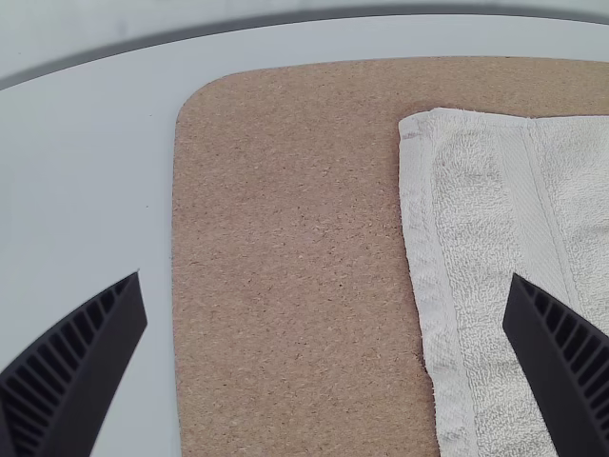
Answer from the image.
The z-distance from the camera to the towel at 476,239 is 10.3 inches.
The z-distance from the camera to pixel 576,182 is 11.0 inches.
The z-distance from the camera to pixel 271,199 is 10.8 inches.
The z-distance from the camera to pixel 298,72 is 12.4 inches.
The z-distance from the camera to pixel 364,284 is 9.9 inches.
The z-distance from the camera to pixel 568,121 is 11.8 inches.
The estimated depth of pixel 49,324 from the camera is 9.6 inches.
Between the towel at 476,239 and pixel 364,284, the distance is 2.5 inches.
